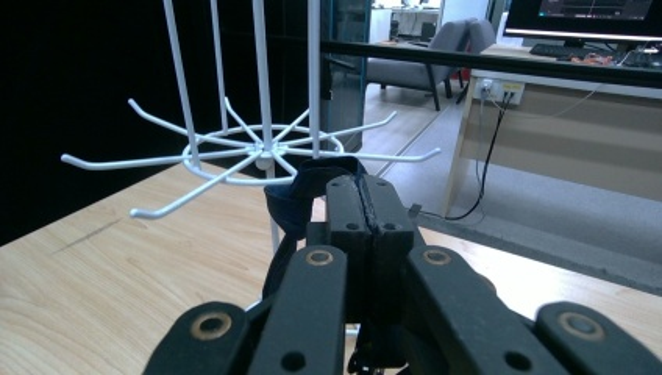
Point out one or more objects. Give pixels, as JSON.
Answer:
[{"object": "dark strap", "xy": [302, 191]}]

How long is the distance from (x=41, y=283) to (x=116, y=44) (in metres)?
0.985

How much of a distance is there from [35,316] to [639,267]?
183.7cm

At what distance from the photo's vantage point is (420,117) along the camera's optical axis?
2.863m

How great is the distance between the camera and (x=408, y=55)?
101.0 cm

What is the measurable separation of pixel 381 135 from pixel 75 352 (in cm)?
233.4

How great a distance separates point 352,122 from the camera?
1.959 m

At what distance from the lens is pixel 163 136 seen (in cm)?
133.7

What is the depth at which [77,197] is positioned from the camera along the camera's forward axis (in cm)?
110.3

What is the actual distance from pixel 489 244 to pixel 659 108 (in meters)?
0.726

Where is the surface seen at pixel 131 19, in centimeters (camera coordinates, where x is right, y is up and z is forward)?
(-65.8, 55.7, 111.8)

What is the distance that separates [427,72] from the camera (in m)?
2.879

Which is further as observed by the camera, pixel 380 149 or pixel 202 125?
pixel 380 149

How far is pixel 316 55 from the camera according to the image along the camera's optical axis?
167mm

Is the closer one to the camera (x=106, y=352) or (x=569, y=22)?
(x=106, y=352)

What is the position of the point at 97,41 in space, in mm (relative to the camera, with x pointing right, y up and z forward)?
(-719, 451, 1041)

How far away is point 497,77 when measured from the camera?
4.044 feet

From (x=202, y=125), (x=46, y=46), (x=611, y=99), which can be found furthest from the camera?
(x=202, y=125)
